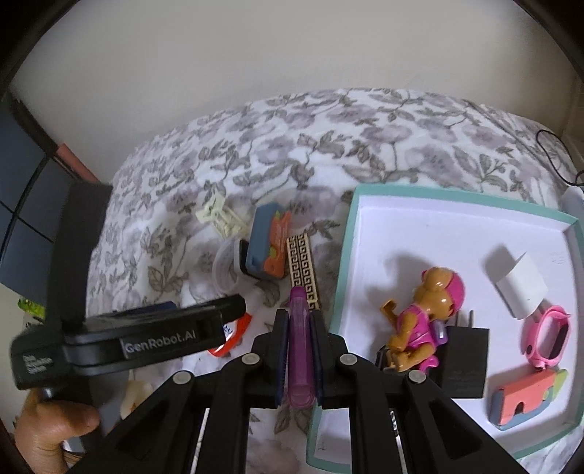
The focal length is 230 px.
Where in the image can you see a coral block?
(526, 401)

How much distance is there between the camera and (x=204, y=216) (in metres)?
0.211

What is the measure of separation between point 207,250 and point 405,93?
399 millimetres

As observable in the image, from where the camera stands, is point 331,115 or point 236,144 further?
point 236,144

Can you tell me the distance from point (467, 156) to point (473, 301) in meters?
0.178

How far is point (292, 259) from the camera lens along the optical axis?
0.193 metres

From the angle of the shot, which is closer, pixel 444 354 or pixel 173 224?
pixel 444 354

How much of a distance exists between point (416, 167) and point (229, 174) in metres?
0.244

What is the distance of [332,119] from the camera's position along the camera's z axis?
0.286 meters

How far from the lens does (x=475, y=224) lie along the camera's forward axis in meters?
0.161

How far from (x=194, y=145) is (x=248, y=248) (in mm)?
353

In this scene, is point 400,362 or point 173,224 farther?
point 173,224

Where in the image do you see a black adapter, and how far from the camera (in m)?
[464, 354], 0.106 m

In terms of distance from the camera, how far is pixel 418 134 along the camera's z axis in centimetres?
22.8

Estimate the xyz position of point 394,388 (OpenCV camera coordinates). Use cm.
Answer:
(3.5, 4.7, 6.5)

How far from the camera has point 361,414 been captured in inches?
2.02

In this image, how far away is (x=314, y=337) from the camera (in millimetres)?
96

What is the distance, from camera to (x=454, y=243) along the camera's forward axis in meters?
0.163

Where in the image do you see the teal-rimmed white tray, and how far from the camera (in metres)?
(347, 248), 0.168 metres

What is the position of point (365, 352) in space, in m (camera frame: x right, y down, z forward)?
(0.052, 0.072, 0.154)

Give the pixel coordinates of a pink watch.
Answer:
[548, 335]

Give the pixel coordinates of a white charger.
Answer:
[518, 288]
